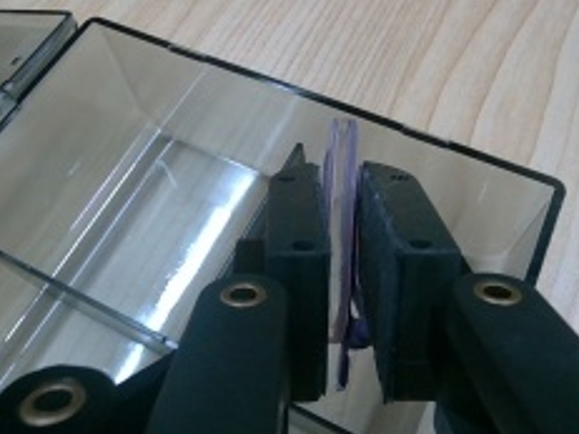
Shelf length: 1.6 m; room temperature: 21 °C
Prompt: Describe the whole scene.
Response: A black gripper holds a thin, purplish, translucent item between its two jaws. Below it is a clear plastic container with dark edges, resting on a light wood-grain surface. Part of another clear container shows at the upper left.

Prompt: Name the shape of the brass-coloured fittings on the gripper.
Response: Round, like rings

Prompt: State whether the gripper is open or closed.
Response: Closed on a thin item

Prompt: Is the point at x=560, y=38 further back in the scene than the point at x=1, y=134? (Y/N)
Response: Y

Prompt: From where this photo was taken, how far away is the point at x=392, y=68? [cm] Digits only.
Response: 18.7

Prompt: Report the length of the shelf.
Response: The shelf is 1.6 m long.

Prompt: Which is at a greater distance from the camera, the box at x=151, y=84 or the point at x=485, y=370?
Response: box at x=151, y=84

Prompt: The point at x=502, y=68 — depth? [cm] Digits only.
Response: 18.3

